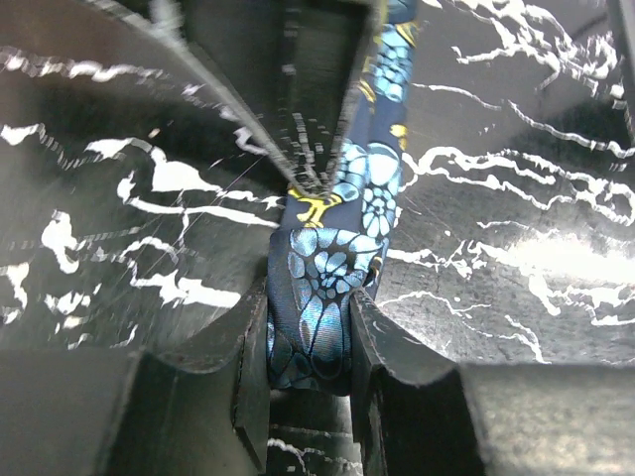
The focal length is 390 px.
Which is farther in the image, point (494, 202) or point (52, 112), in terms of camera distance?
point (494, 202)

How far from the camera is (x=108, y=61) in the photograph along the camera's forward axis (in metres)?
0.17

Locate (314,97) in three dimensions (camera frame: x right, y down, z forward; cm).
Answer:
(-0.2, -4.9, 13.0)

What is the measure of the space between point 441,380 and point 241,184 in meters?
0.15

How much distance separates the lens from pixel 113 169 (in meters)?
0.16

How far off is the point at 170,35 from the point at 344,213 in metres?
0.09

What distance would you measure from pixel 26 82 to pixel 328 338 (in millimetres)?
164

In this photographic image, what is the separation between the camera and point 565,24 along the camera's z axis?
26.2 cm

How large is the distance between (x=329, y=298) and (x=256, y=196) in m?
0.07

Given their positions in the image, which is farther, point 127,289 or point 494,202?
point 494,202

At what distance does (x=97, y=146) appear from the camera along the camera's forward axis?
0.16m

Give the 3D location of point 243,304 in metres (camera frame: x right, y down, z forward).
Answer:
(-0.023, 0.019, 0.116)

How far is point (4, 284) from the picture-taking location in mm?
135

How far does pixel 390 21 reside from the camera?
205 mm

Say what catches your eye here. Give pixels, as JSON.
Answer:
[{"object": "blue tie", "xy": [332, 268]}]

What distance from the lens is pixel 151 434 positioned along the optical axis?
0.04 metres

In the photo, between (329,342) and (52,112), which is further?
(52,112)

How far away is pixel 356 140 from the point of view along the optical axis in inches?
6.86
